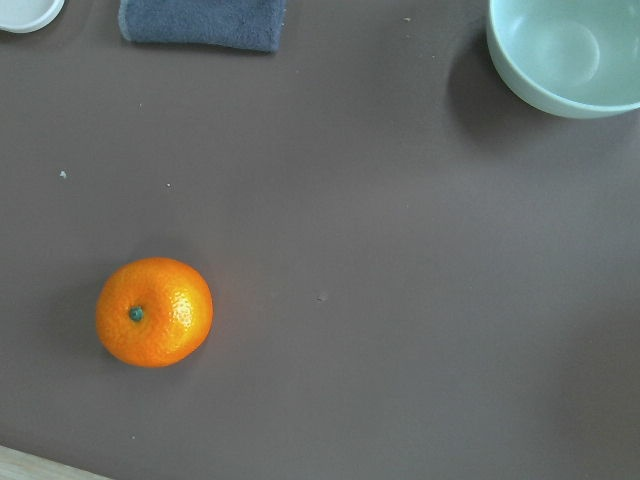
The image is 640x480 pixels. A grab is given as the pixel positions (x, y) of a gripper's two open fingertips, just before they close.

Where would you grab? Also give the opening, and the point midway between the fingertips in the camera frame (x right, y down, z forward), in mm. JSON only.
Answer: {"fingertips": [[160, 244], [163, 379]], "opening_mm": 90, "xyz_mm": [-107, 49, 311]}

